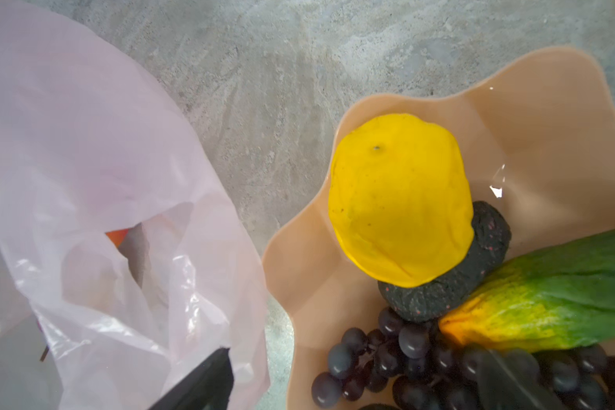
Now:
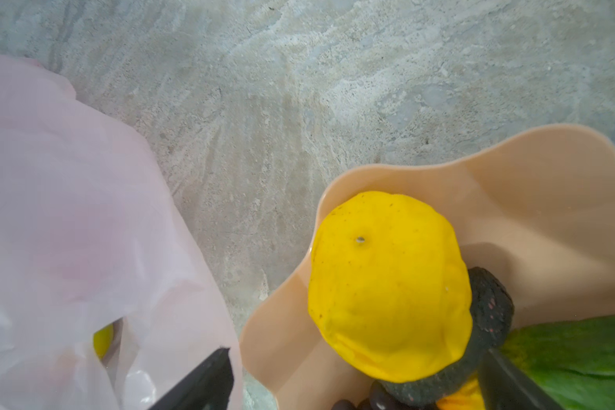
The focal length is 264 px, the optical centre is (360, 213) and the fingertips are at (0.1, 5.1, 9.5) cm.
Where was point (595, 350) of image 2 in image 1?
[582, 256]
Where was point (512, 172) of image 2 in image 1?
[511, 102]
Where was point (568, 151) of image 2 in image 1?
[560, 74]
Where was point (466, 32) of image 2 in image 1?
out of view
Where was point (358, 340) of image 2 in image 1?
[376, 228]
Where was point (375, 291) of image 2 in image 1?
[390, 184]
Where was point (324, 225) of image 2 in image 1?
[343, 143]
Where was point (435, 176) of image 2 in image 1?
[442, 109]
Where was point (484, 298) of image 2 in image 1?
[485, 220]
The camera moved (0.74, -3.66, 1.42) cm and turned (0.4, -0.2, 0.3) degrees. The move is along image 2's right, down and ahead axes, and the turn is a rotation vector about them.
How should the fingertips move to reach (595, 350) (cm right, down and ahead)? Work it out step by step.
In image 1: (582, 256)
Lens distortion: small
With the camera's turn undone = (582, 256) rotated by (-0.4, 0.2, -0.3) degrees = (584, 257)
Shift in y = 257 - 350 = -93 px
Pixels from centre = 257 - 213 = 44 px
Depth = (focal length × move down - pixels from centre × move ahead) / shift = (264 × (-3.66) - 44 × 1.42) / (-93) = (-966.24 - 62.48) / (-93) = -1028.72 / (-93) = 11.1 cm
Right of the camera ≈ 9.9 cm
Down from the camera ≈ 5.4 cm
Offset = (right, down, depth) - fingertips = (9.9, 5.4, 11.1) - (0.1, 5.1, 9.5) = (9.8, 0.3, 1.6) cm
Between the fingers? no
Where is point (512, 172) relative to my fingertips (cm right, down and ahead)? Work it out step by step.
In image 1: (511, 102)
Lens distortion: small
With the camera's turn undone = (511, 102) rotated by (-0.4, 0.2, -0.3) degrees = (511, 103)
Shift in y = 103 - 172 = -69 px
Pixels from centre = 103 - 213 = -110 px
Depth = (focal length × move down - pixels from centre × move ahead) / shift = (264 × (-3.66) - (-110) × 1.42) / (-69) = (-966.24 - (-156.2)) / (-69) = -810.04 / (-69) = 11.7 cm
Right of the camera = (x - centre x) × depth / focal length = (512 - 360) × 11.7 / 264 = 6.7 cm
Down from the camera = (y - centre y) × depth / focal length = (172 - 213) × 11.7 / 264 = -1.8 cm
Offset = (right, down, depth) - fingertips = (6.7, -1.8, 11.7) - (0.1, 5.1, 9.5) = (6.6, -6.9, 2.2) cm
Between the fingers? no
